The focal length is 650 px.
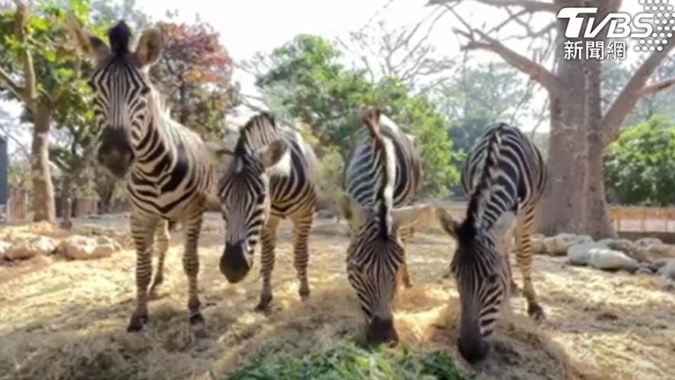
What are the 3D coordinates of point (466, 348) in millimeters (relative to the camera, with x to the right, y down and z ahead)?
(653, 802, 3304)

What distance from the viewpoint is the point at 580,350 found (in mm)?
4242

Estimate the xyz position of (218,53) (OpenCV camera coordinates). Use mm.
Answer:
(-2802, -3202, 15297)

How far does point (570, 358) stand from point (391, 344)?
4.51 ft

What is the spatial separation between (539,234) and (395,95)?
415 centimetres

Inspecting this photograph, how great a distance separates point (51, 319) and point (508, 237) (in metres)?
3.58

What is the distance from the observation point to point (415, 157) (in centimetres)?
618

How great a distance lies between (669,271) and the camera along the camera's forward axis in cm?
733

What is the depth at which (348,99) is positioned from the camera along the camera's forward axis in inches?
536

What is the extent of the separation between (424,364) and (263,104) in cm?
1616

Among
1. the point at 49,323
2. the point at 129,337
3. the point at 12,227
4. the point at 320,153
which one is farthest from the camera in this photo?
the point at 320,153

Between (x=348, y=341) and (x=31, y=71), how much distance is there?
8.24 metres

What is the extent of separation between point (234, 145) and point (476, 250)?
1.94 metres

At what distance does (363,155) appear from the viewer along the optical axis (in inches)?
191

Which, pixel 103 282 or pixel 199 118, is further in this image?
pixel 199 118

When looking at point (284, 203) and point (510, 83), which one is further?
point (510, 83)

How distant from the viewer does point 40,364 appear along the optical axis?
12.1 feet

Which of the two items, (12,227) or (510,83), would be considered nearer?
(12,227)

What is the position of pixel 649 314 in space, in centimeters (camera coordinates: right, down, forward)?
(263, 105, 552)

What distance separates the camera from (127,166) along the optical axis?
3606mm

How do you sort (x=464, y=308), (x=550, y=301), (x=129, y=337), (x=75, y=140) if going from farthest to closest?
(x=75, y=140) → (x=550, y=301) → (x=129, y=337) → (x=464, y=308)

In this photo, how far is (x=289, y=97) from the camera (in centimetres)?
1498

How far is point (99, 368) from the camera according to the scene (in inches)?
150
